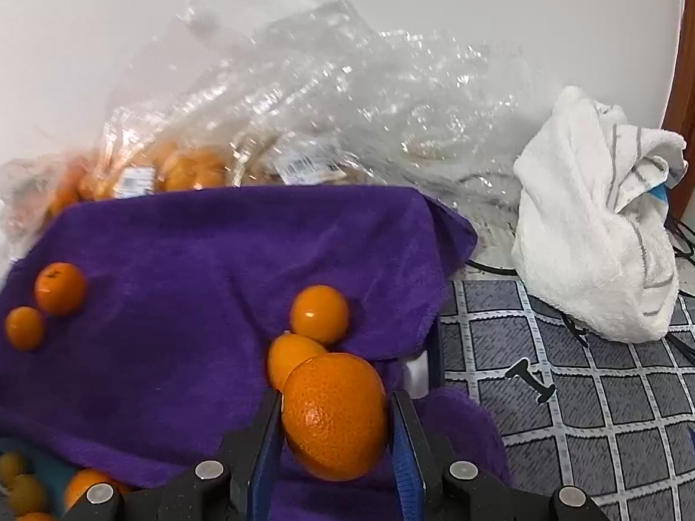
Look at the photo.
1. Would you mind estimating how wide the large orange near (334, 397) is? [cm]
3.0 cm
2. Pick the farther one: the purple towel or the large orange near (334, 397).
the purple towel
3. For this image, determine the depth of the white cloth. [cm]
16.9 cm
